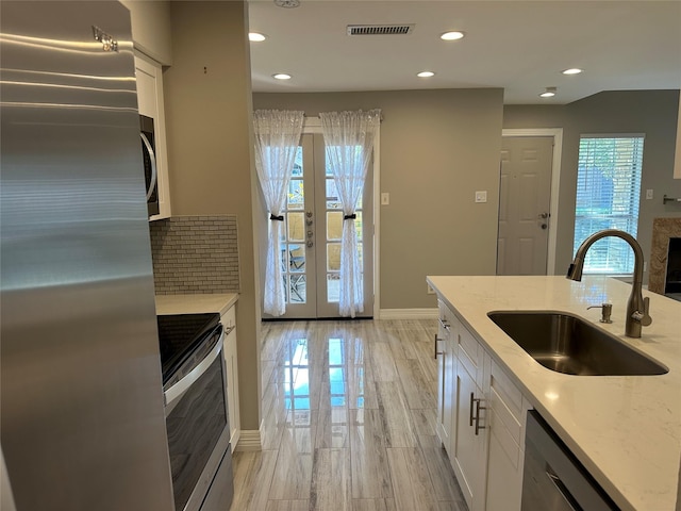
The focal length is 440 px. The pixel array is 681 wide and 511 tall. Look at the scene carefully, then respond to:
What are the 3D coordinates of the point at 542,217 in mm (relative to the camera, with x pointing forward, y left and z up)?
(5652, -2609, 489)

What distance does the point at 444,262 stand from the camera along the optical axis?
484cm

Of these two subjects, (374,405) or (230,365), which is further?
(374,405)

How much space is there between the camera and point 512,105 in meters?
5.52

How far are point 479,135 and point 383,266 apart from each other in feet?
5.65

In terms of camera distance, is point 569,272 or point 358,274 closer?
point 569,272

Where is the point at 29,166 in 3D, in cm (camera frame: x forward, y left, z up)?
(58, 42, 12)

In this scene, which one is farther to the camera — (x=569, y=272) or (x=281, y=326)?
(x=281, y=326)

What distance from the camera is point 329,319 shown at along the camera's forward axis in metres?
4.96

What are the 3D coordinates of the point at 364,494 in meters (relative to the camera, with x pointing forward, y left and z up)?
(2.15, -0.12, -1.17)

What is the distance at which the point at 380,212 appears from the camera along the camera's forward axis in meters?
4.76

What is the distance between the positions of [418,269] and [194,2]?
344 centimetres

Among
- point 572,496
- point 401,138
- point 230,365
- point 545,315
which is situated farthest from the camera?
point 401,138

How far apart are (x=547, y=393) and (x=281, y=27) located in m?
2.48

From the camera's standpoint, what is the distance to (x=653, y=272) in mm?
5250

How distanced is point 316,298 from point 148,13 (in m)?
3.42

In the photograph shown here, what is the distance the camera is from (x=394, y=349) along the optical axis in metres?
4.05

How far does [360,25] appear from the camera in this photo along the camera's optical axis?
2.65 meters

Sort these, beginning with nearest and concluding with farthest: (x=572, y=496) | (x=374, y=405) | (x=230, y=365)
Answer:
(x=572, y=496)
(x=230, y=365)
(x=374, y=405)

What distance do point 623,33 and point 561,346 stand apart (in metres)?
2.29

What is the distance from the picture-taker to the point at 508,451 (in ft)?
4.59

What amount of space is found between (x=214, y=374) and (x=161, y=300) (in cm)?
63

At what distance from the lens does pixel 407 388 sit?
3.28 m
